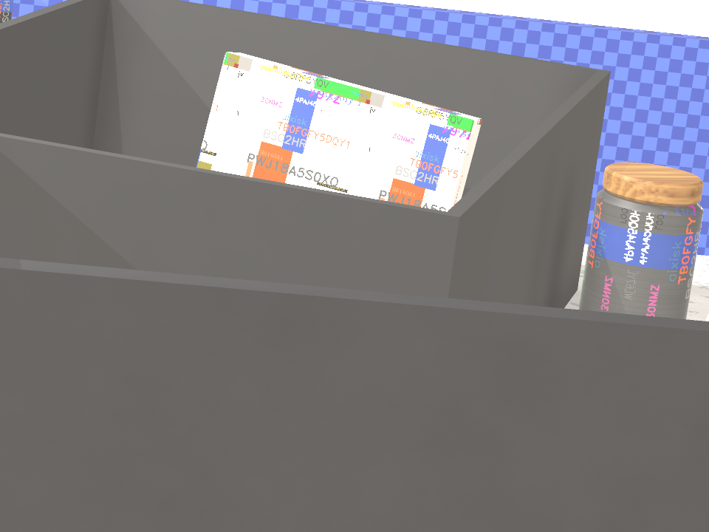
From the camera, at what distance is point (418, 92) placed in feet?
7.17

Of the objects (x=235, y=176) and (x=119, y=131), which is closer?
(x=235, y=176)

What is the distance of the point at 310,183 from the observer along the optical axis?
78.95 inches

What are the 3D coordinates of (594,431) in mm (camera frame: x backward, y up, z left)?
(-1454, -83, -121)

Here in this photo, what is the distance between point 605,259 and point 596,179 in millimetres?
664

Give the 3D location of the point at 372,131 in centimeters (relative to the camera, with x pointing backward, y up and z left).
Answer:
(-199.4, 9.3, -1.3)

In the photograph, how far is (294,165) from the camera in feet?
6.58

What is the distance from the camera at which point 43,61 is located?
6.871 ft

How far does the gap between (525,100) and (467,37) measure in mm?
355

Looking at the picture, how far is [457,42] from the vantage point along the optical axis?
2.51 m

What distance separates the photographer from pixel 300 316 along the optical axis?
1416mm

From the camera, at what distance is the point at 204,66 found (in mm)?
2220

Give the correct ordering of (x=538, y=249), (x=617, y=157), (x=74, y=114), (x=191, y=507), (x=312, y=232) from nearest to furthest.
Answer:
(x=191, y=507)
(x=312, y=232)
(x=538, y=249)
(x=74, y=114)
(x=617, y=157)

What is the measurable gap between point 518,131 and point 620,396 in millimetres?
743

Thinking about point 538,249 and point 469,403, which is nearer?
point 469,403

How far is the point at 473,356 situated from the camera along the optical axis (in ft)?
4.71
